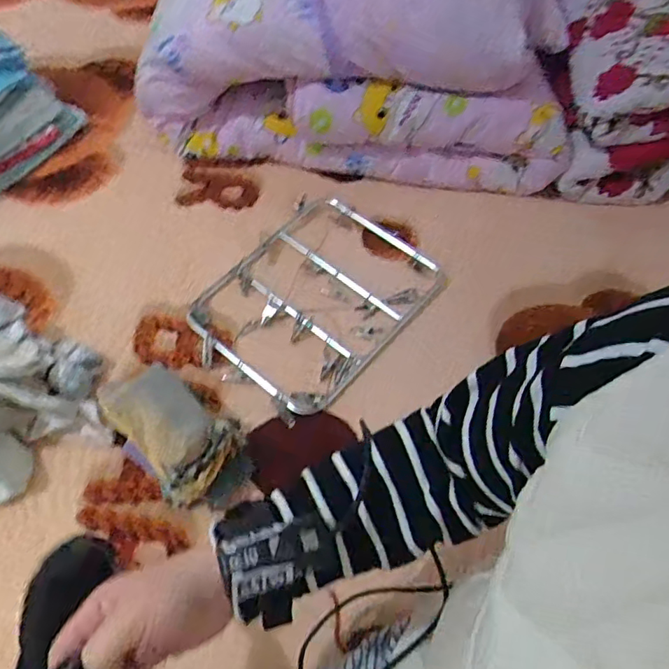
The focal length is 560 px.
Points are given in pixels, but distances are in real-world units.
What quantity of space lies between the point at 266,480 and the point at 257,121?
597 millimetres

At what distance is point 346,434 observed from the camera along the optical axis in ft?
2.370

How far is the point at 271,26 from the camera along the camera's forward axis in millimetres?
833

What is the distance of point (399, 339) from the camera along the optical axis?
800 mm

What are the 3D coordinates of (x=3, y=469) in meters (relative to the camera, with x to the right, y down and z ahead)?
(-0.381, 0.155, 0.642)

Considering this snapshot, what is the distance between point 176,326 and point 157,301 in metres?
0.057

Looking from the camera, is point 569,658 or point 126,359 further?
point 126,359

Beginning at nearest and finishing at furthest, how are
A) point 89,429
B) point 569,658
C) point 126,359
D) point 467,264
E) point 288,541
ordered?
1. point 569,658
2. point 288,541
3. point 89,429
4. point 126,359
5. point 467,264

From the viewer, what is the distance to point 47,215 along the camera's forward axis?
899 mm

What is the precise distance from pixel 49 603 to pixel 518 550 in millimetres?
322

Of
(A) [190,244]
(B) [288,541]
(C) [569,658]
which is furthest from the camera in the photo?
(A) [190,244]

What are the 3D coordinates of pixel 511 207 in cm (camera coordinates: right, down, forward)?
(32.4, -23.3, 102.1)

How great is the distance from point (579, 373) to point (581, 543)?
9.8 cm

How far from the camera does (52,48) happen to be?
1.337 meters

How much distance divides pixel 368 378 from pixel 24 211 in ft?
2.029

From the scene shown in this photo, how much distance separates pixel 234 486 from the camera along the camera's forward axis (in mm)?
665

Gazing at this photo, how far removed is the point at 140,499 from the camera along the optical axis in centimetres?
65.1

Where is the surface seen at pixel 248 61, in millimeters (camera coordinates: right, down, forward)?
(-132, -418, 852)

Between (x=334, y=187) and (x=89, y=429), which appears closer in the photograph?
(x=89, y=429)

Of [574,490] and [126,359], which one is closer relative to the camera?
[574,490]

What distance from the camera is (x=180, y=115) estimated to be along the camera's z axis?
3.126ft

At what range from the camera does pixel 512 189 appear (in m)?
1.001

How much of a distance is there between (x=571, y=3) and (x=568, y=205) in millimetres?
514
